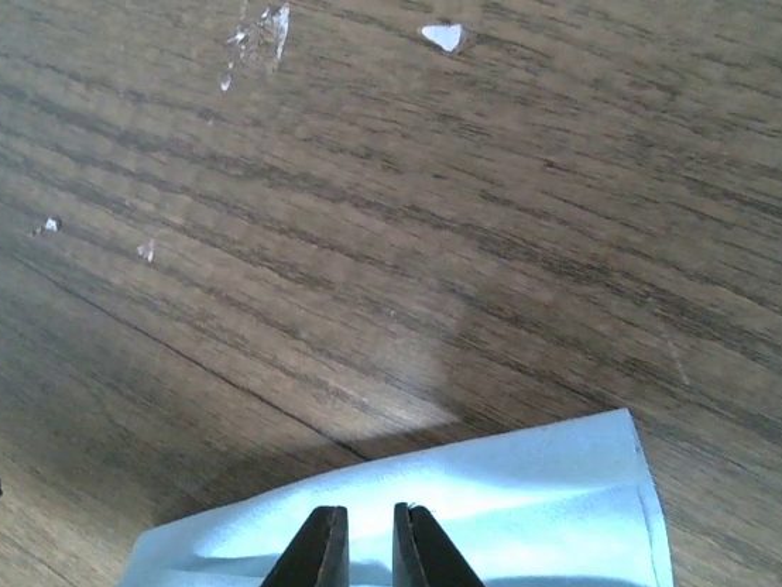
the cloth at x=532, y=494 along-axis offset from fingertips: 2.1 centimetres.
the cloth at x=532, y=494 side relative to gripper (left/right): Right.
